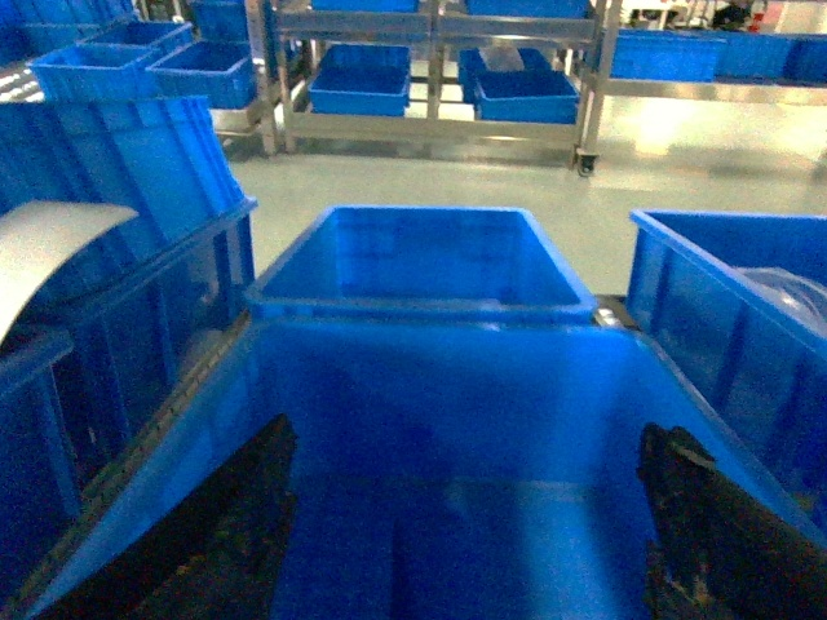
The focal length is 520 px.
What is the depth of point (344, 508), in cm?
44.5
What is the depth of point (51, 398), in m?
0.38
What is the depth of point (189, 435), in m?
0.29
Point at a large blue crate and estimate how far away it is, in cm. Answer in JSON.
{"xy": [483, 265], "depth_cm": 85.7}
